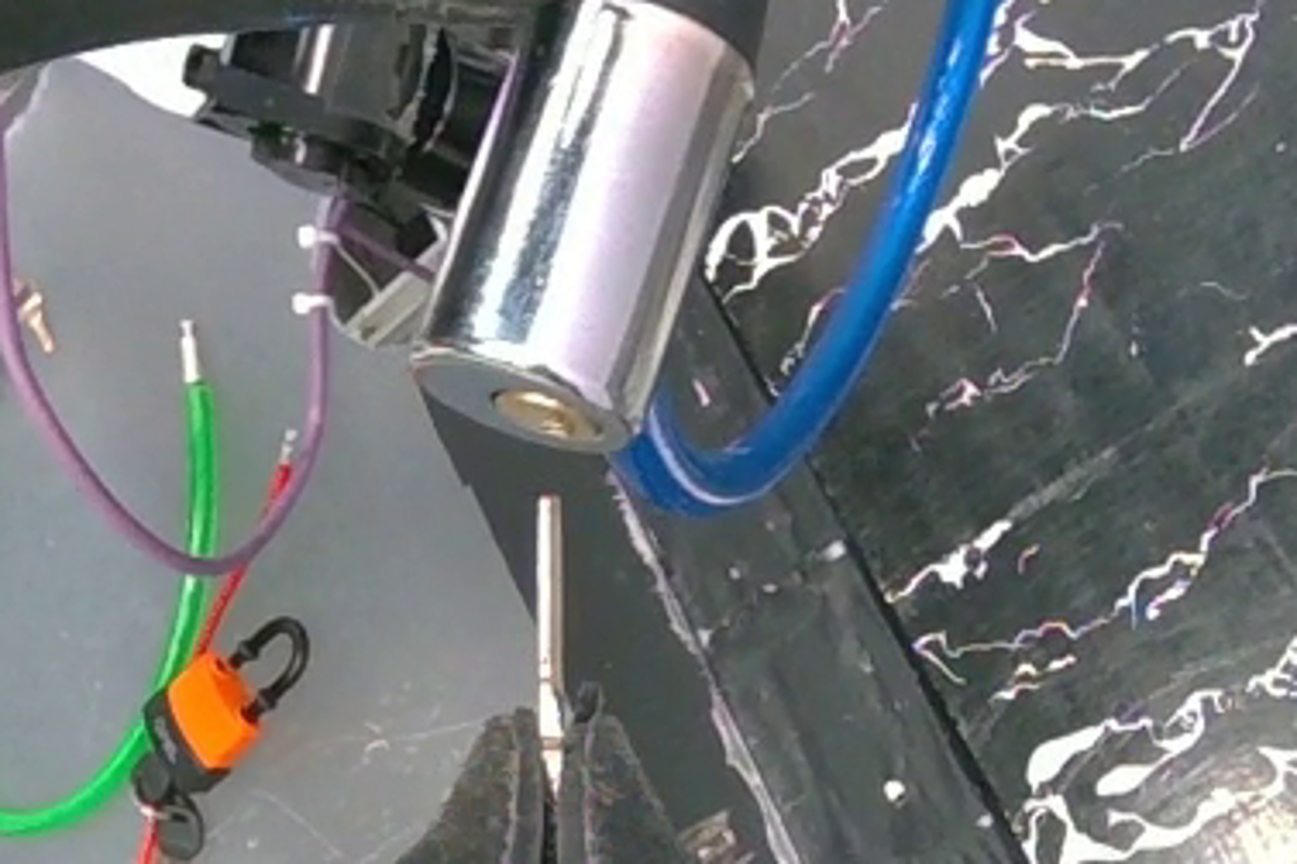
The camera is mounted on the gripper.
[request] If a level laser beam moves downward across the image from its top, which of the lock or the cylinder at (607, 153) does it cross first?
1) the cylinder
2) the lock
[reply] 1) the cylinder
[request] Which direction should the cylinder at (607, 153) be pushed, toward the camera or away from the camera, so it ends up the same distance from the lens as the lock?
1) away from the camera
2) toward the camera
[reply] 1) away from the camera
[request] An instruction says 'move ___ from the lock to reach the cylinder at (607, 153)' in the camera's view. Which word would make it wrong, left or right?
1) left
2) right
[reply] 1) left
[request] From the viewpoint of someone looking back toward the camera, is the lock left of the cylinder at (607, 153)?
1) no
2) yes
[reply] 1) no
